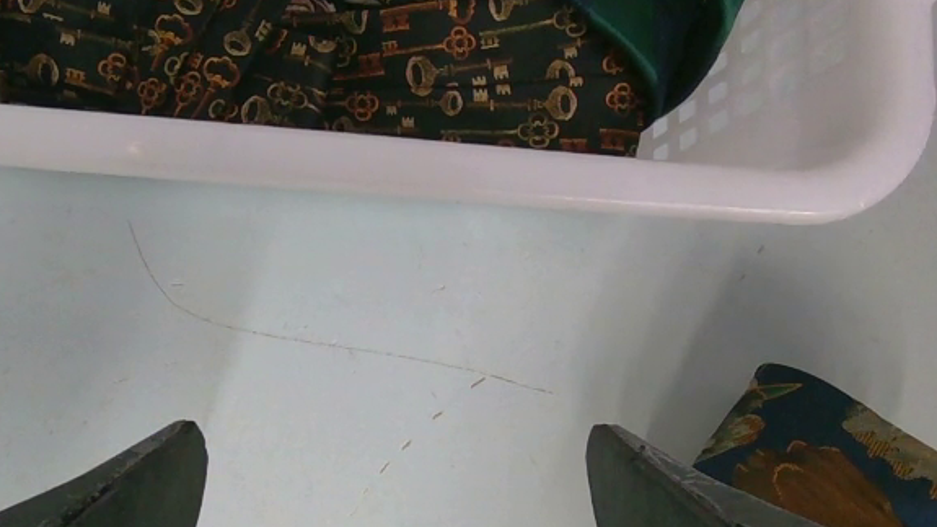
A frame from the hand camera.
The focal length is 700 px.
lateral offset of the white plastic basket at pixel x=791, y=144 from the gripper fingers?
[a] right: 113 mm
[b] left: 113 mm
a
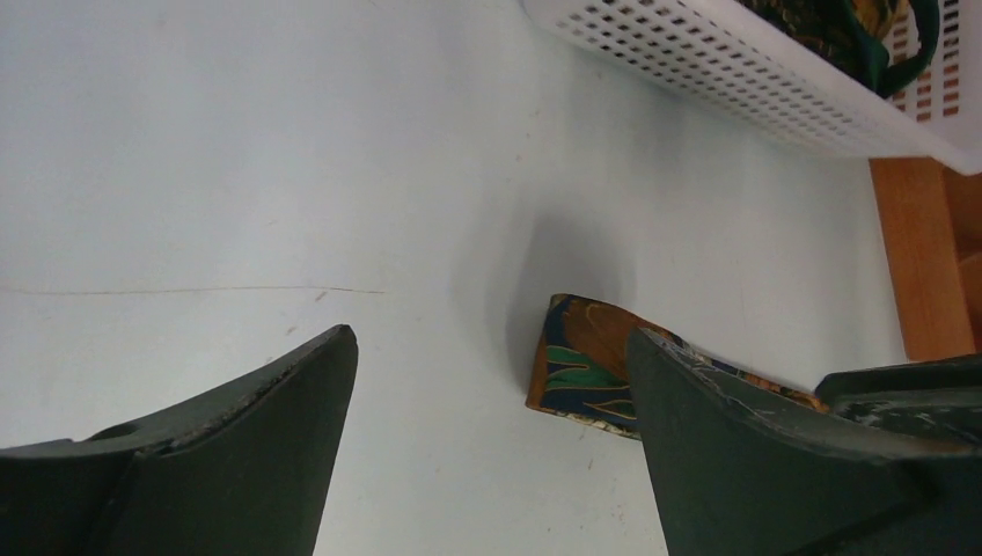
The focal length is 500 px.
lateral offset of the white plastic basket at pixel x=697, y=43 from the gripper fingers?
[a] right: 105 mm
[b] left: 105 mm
a
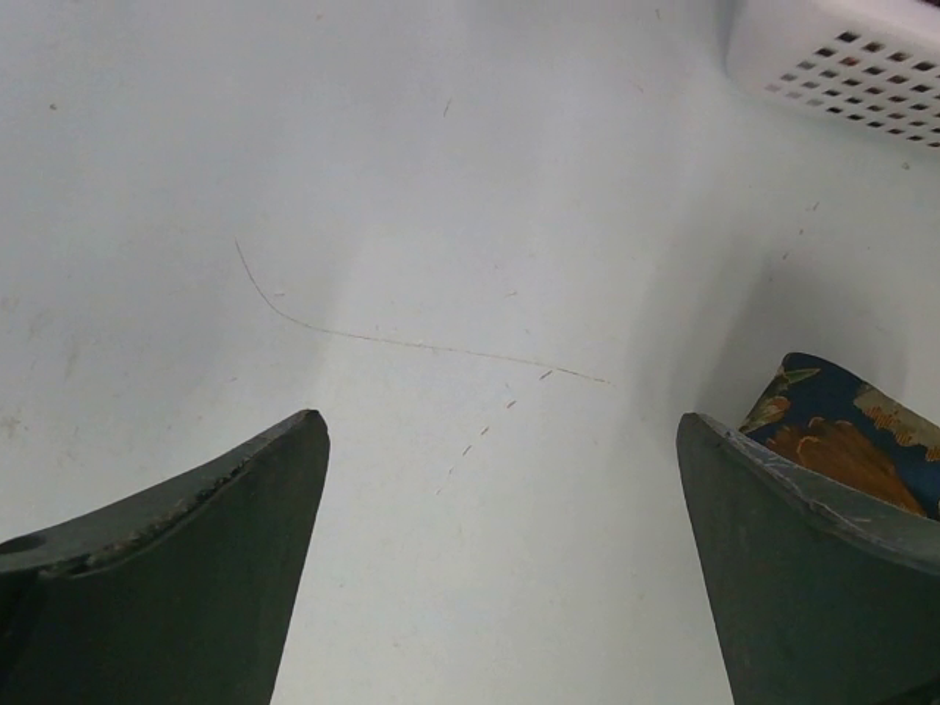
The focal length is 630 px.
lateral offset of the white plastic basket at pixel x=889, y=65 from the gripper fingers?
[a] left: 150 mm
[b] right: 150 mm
b
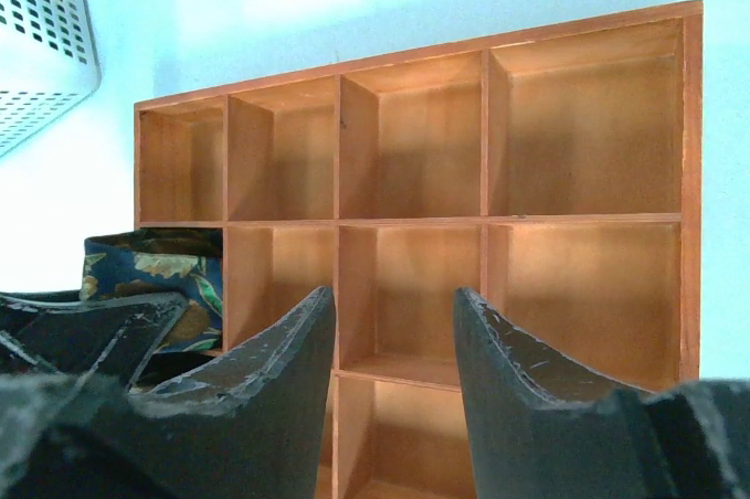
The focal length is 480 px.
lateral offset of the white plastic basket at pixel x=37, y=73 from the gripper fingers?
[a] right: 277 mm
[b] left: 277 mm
b
